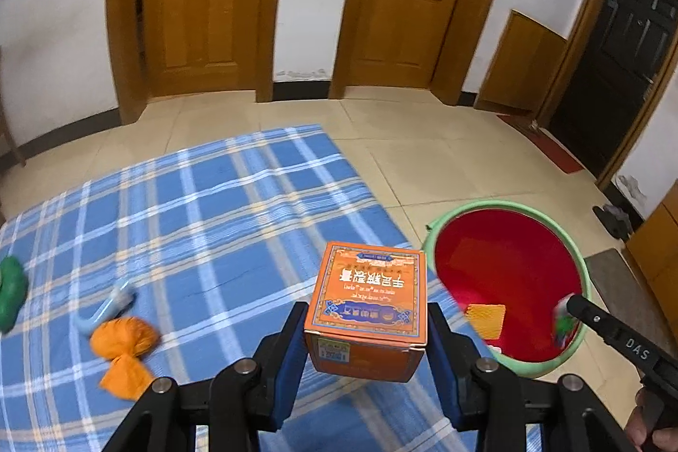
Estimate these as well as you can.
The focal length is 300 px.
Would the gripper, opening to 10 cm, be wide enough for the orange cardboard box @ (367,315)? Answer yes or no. yes
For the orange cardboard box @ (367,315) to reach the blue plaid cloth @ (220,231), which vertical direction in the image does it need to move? up
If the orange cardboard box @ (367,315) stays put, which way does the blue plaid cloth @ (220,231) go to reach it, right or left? right
